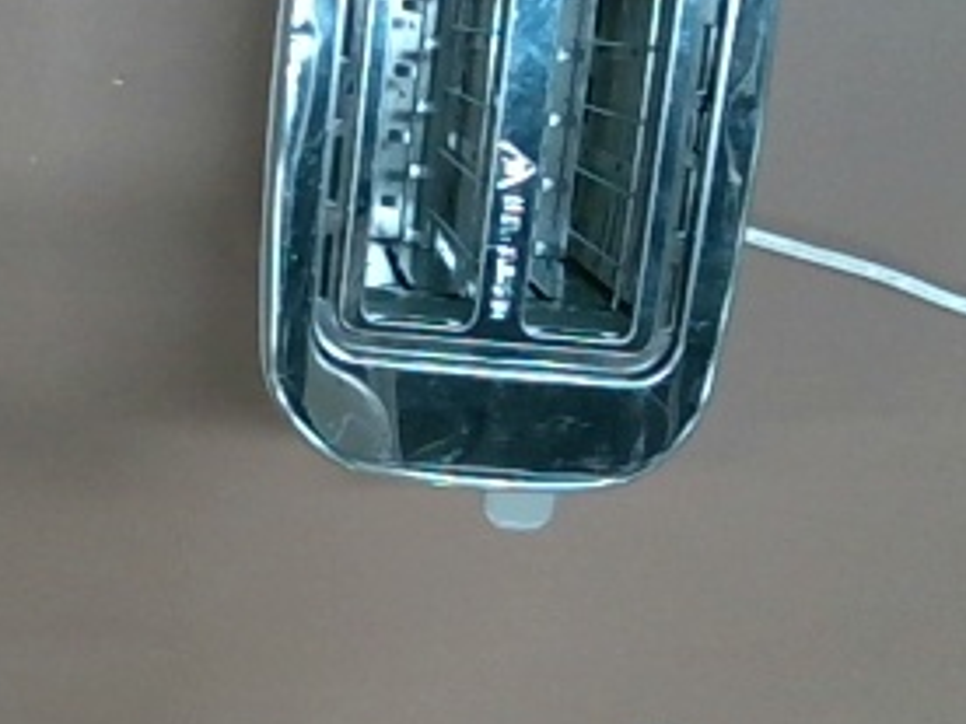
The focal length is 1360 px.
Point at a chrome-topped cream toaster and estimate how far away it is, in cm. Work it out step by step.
Location: (523, 89)
Endpoints: (274, 65), (759, 131)
Apparent size = sqrt((759 - 274)^2 + (131 - 65)^2) = 489 px
Actual size ≈ 15.6 cm
Distance = focal length * actual size / apparent size = 1360 * 15.6 / 489 = 43.4 cm
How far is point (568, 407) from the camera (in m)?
0.44
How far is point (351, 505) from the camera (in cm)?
64.0
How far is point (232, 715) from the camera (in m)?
0.66
